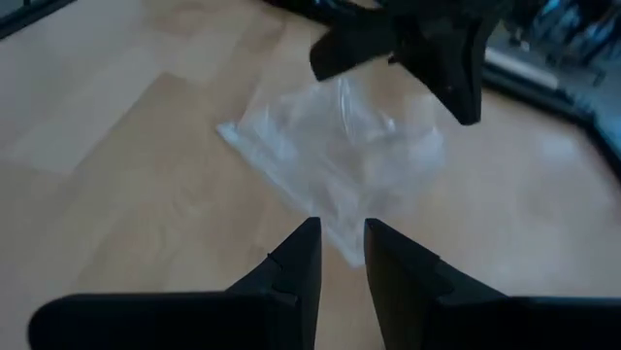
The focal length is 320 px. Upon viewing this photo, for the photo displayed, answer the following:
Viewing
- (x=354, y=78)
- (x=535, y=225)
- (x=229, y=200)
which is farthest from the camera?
(x=354, y=78)

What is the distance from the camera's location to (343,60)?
0.620ft

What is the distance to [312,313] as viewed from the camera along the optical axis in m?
0.079

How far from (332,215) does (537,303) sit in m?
0.219

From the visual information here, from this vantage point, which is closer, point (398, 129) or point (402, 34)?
point (402, 34)

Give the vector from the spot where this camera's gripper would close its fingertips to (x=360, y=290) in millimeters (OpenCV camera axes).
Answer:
(23, 61, 110)

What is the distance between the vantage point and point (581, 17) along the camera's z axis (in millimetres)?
3547

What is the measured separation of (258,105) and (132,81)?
0.113m

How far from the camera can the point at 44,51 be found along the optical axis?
0.882 ft

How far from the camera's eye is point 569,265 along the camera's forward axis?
0.988ft

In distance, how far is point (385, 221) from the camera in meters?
0.265

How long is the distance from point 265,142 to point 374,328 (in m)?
0.171

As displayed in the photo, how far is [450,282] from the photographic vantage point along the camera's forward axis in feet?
0.204

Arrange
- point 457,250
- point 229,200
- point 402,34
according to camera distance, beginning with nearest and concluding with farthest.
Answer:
point 402,34, point 229,200, point 457,250

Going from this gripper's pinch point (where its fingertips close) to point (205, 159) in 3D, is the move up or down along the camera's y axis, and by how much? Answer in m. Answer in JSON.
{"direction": "up", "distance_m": 0.031}

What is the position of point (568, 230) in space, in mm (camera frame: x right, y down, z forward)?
(275, 59, 335)

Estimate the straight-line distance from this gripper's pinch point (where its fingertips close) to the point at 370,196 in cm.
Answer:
17.3

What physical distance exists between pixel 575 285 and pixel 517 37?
14.543 feet

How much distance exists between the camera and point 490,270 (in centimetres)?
26.6

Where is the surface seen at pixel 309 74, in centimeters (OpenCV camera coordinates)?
(-0.5, -12.0, 37.1)

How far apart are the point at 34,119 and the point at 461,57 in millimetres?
308

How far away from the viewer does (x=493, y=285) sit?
0.257 meters

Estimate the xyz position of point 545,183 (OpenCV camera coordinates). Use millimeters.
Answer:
(286, 9, 382)

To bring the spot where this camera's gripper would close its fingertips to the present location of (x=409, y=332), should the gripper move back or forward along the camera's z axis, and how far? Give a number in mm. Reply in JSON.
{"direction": "back", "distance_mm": 41}

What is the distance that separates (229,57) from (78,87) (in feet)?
0.479

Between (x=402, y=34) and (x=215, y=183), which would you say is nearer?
(x=402, y=34)

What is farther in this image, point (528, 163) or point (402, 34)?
point (528, 163)
